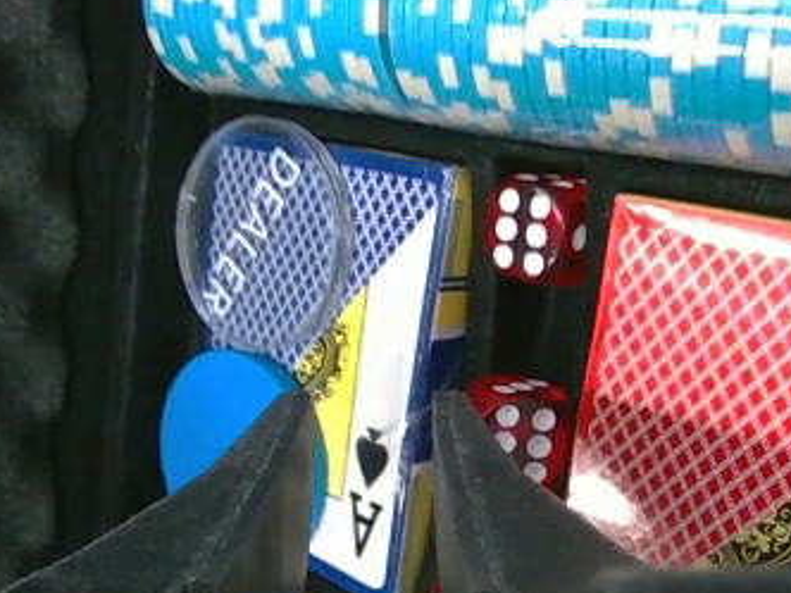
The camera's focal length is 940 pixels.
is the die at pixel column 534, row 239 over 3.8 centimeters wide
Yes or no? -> No
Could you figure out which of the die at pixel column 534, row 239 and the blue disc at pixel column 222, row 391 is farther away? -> blue disc
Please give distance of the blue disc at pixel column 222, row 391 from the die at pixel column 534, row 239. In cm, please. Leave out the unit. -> 8.4
